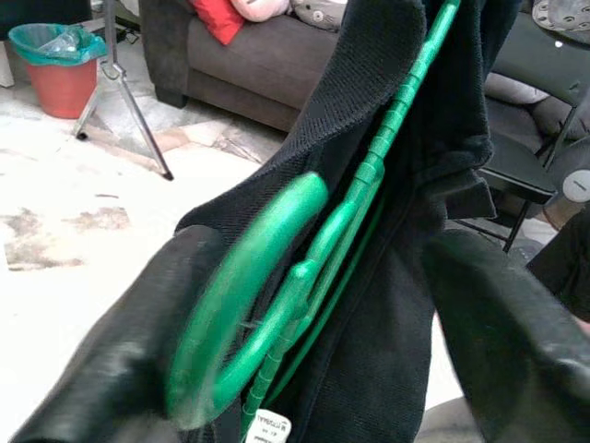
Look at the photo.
<question>what's the real distance the spot at <5, 161> to the spot at <62, 198>
Report lengths in cm.</question>
<answer>23.8 cm</answer>
<question>Tell me how far it is between the spot at <205, 241> and the spot at <55, 257>. Report lengths in cm.</question>
<answer>105.8 cm</answer>
<question>Tell me if the spot at <62, 198> is nearer to the camera than 50 cm.</question>
<answer>Nope</answer>
<question>distance from camera to the spot at <5, 161>? Report lengths in cm.</question>
<answer>112.9 cm</answer>
<question>What's the range from the camera to the spot at <92, 136>? Report lengths in cm.</question>
<answer>132.6 cm</answer>
